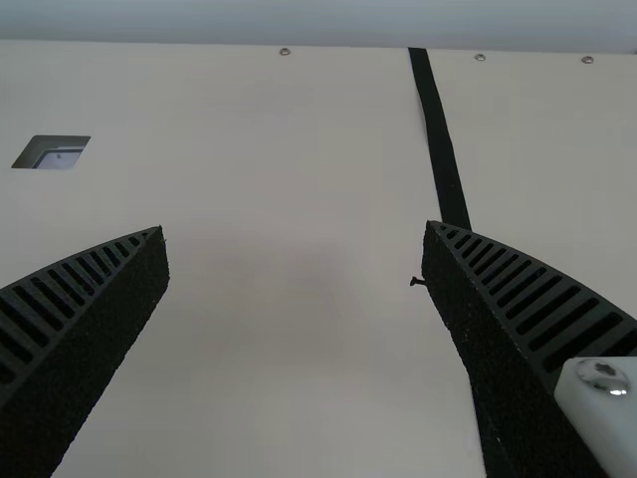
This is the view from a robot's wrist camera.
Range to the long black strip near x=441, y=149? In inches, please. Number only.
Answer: 16.2
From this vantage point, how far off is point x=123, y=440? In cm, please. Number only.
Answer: 24.6
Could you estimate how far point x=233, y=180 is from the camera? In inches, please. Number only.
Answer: 15.1
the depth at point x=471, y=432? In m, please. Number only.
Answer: 0.251
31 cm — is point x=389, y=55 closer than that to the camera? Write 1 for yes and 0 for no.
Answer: 0
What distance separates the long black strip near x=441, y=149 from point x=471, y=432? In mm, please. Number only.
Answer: 273
